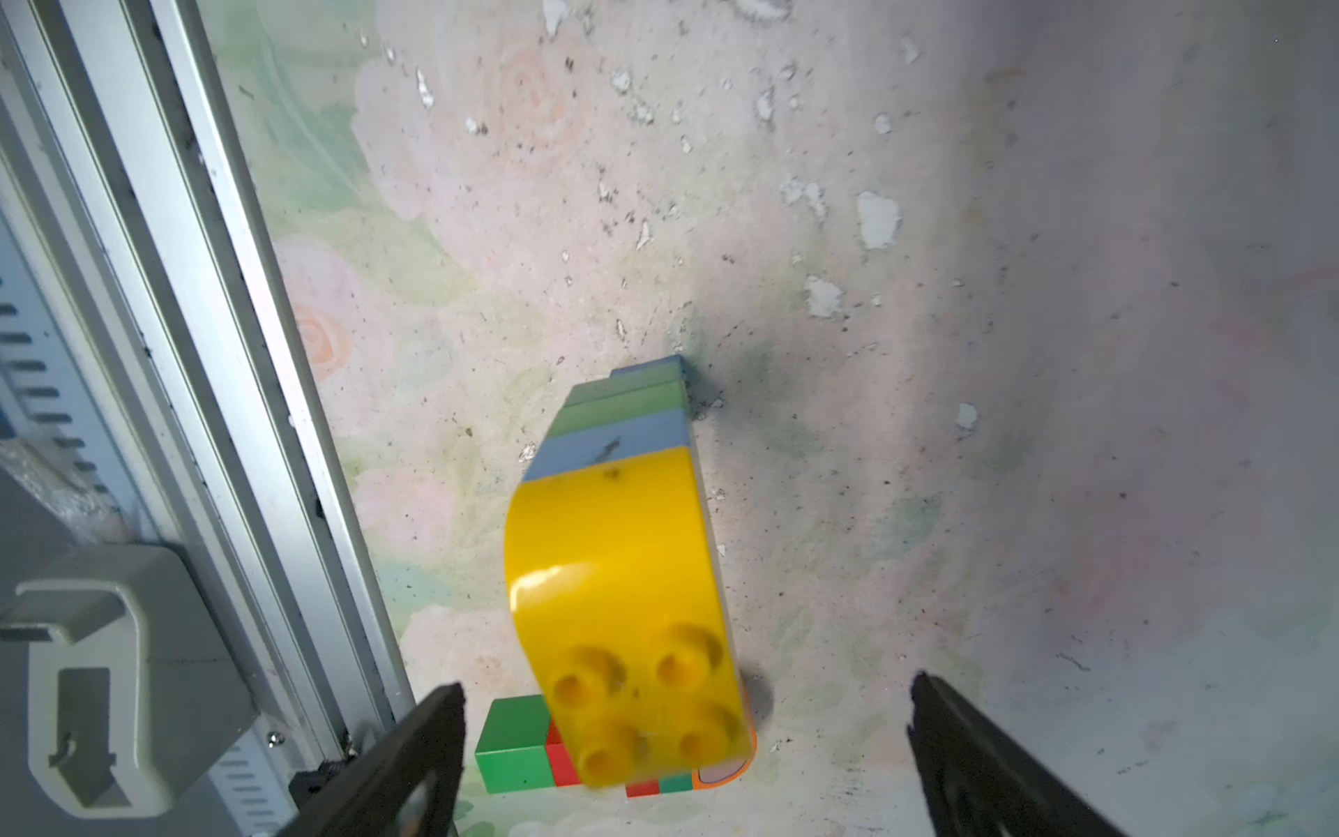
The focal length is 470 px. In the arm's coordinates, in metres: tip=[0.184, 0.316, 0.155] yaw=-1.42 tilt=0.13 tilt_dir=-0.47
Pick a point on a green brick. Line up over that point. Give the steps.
Green brick: pixel (509, 754)
Spot straight below the gripper: (678, 702)
Error right in the picture: about -0.082 m
Error up in the picture: about -0.160 m
Picture right, in the arm's axes = (cos(yaw), sin(yaw)) = (cos(-1.42), sin(-1.42)) = (0.150, -0.989)
Picture up, in the arm's axes = (-sin(yaw), cos(yaw)) = (0.989, 0.150)
Move = error right * picture right + error up * picture up = -0.082 * (0.150, -0.989) + (-0.160) * (0.989, 0.150) = (-0.171, 0.057) m
Goal = tip + move = (0.184, 0.316) + (-0.171, 0.057) = (0.013, 0.373) m
Distance to move = sqrt((-0.171)^2 + 0.057^2) = 0.180 m
Lined up already (within 0.02 m)? 0.180 >= 0.02, so no
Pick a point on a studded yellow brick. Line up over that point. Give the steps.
Studded yellow brick: pixel (611, 553)
Spot straight below the gripper: (678, 702)
Error right in the picture: about -0.011 m
Error up in the picture: about 0.038 m
Picture right, in the arm's axes = (cos(yaw), sin(yaw)) = (cos(-1.42), sin(-1.42)) = (0.150, -0.989)
Picture up, in the arm's axes = (-sin(yaw), cos(yaw)) = (0.989, 0.150)
Move = error right * picture right + error up * picture up = -0.011 * (0.150, -0.989) + 0.038 * (0.989, 0.150) = (0.036, 0.017) m
Goal = tip + move = (0.184, 0.316) + (0.036, 0.017) = (0.220, 0.333) m
Distance to move = sqrt(0.036^2 + 0.017^2) = 0.040 m
Lined up already (within 0.02 m)? 0.040 >= 0.02, so no
